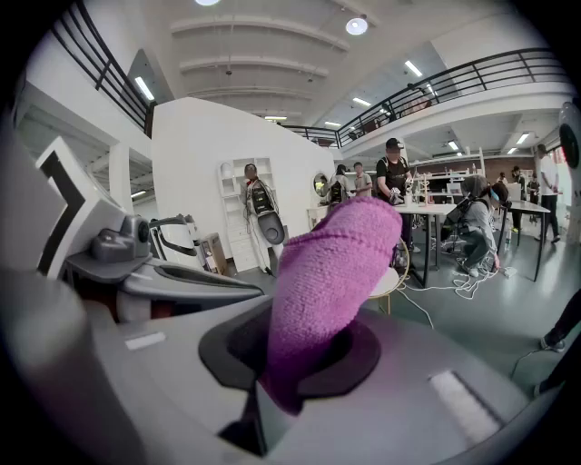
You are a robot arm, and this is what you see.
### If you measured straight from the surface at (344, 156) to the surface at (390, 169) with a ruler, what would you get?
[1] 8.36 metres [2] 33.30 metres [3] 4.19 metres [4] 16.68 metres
[3] 4.19 metres

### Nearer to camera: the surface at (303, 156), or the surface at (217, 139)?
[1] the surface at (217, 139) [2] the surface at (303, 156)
[1] the surface at (217, 139)

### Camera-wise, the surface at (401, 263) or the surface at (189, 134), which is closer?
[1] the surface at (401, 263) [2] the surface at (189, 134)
[1] the surface at (401, 263)

